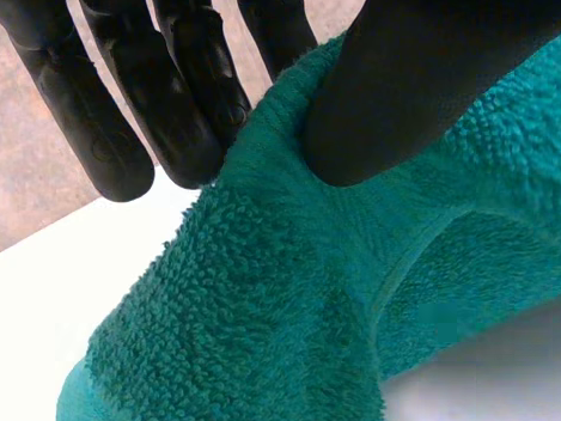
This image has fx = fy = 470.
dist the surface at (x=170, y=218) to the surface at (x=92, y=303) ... 12.7 cm.
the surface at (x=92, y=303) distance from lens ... 40.8 cm.
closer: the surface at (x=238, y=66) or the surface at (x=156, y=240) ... The surface at (x=156, y=240).
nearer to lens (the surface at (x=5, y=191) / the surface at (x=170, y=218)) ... The surface at (x=170, y=218).
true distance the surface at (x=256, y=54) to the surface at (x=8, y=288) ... 45.8 cm.
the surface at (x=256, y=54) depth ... 69.0 cm.
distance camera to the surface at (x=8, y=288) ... 52.1 cm.
